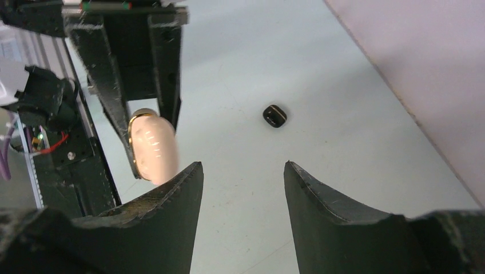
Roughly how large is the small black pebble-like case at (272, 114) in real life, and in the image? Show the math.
Real span: about 5.3 cm
Edges: (266, 108), (282, 124)
Span in pixels = sqrt((282 - 266)^2 + (124 - 108)^2) = 23 px
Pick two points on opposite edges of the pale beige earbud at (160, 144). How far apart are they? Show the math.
Real span: about 3.0 cm
Edges: (133, 149), (176, 142)
Span in pixels = sqrt((176 - 133)^2 + (149 - 142)^2) = 44 px
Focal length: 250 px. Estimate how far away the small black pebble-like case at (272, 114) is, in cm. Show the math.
Distance from the camera = focal length * real span / span in pixels = 250 * 5.3 / 23 = 57.6 cm
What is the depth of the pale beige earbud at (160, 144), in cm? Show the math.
Distance from the camera = focal length * real span / span in pixels = 250 * 3.0 / 44 = 17.0 cm
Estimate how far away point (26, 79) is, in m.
0.389
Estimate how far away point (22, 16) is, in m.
0.230
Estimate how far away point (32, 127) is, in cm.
51.6
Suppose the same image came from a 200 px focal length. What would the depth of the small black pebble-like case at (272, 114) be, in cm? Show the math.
Distance from the camera = focal length * real span / span in pixels = 200 * 5.3 / 23 = 46.1 cm
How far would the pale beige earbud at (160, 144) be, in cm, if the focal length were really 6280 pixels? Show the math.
Distance from the camera = focal length * real span / span in pixels = 6280 * 3.0 / 44 = 428.2 cm
